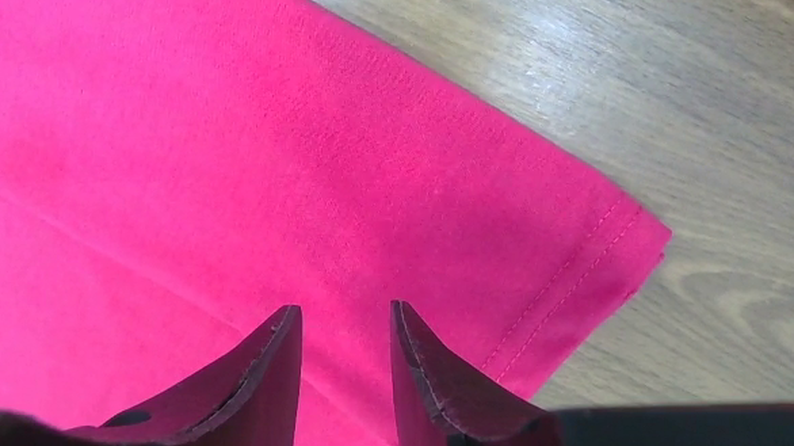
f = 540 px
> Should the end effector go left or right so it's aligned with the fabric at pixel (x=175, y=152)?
left
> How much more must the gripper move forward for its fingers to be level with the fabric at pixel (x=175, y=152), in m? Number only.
0.06
